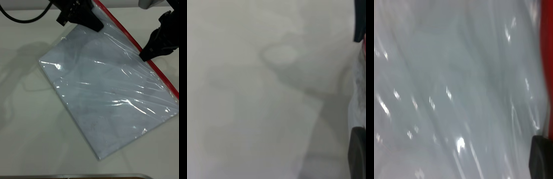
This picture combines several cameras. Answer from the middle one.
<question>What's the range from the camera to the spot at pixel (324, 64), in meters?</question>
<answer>0.325</answer>
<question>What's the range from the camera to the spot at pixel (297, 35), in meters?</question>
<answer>0.351</answer>
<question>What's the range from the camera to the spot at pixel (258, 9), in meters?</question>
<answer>0.379</answer>
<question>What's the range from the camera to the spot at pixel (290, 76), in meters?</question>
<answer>0.313</answer>
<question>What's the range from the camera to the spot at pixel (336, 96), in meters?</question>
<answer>0.296</answer>
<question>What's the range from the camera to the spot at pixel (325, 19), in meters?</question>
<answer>0.370</answer>
